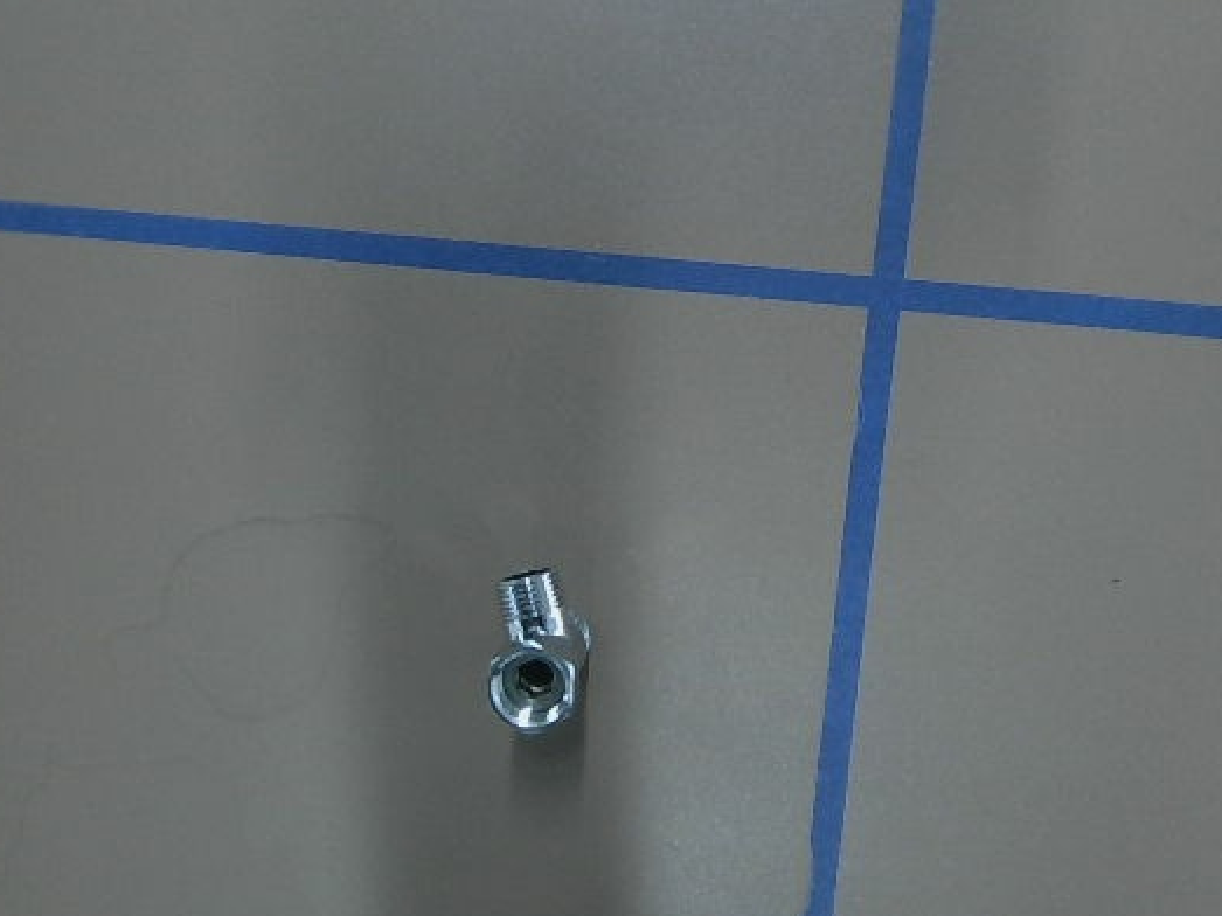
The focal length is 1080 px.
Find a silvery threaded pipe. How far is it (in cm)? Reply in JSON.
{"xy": [538, 678], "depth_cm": 31.8}
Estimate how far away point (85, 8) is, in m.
0.358
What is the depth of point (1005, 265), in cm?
34.0
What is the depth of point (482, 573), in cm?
35.8
